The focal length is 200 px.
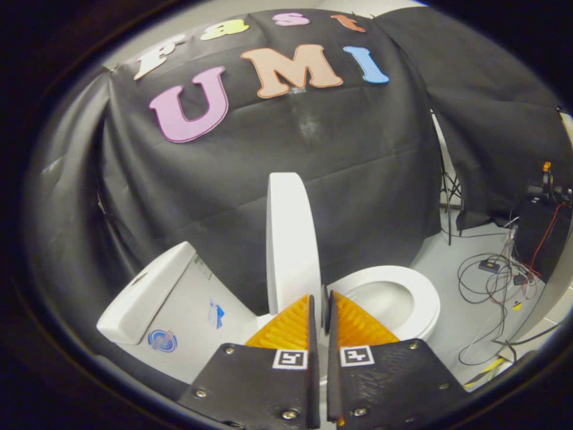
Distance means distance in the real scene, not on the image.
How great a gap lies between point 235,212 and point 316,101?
58.1cm

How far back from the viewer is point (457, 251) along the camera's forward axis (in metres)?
0.805

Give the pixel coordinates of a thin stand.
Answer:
(447, 191)

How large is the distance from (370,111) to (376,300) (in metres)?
0.828

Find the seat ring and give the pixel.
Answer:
(424, 298)

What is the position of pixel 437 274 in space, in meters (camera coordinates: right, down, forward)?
(0.769, 0.353, 0.743)

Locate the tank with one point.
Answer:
(169, 298)

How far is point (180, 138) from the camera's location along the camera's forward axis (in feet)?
1.974

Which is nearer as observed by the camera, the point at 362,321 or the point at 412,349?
the point at 412,349

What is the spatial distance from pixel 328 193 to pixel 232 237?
0.415m

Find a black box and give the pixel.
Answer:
(541,232)

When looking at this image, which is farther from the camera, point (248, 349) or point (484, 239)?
point (484, 239)

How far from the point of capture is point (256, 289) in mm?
788

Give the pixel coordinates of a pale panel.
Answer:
(564, 275)

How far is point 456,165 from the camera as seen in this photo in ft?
2.636

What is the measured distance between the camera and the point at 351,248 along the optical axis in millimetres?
799

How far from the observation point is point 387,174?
73.0 cm

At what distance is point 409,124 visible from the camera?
0.684m

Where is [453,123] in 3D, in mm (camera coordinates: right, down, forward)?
(925, -645, 696)

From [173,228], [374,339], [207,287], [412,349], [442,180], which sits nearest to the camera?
[412,349]

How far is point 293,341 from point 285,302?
53 millimetres

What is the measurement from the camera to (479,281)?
51.8 centimetres
